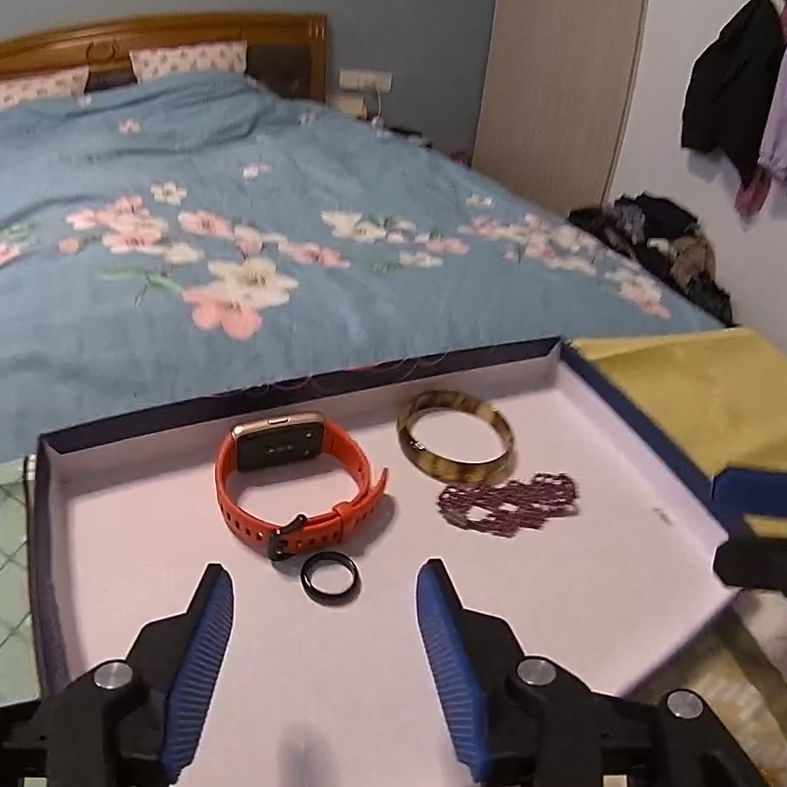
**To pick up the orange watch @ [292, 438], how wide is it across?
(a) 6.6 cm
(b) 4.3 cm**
(a) 6.6 cm

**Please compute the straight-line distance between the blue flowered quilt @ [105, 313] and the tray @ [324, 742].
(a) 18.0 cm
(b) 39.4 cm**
(b) 39.4 cm

